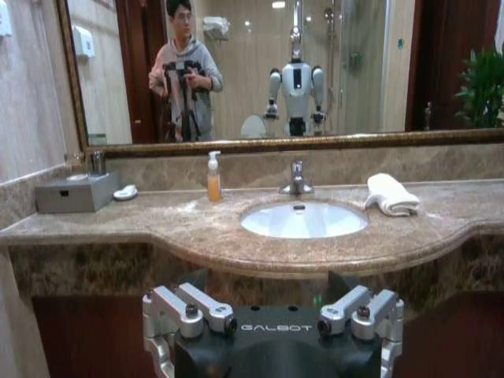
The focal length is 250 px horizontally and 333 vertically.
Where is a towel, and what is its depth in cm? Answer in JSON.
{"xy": [390, 195], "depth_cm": 85.1}
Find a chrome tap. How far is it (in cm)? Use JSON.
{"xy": [295, 177], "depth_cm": 103.2}
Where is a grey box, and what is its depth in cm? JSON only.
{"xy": [75, 192], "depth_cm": 101.5}
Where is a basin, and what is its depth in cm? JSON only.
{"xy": [303, 219], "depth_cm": 102.9}
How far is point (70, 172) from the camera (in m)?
1.16
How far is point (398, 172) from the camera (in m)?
1.12
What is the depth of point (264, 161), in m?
1.15
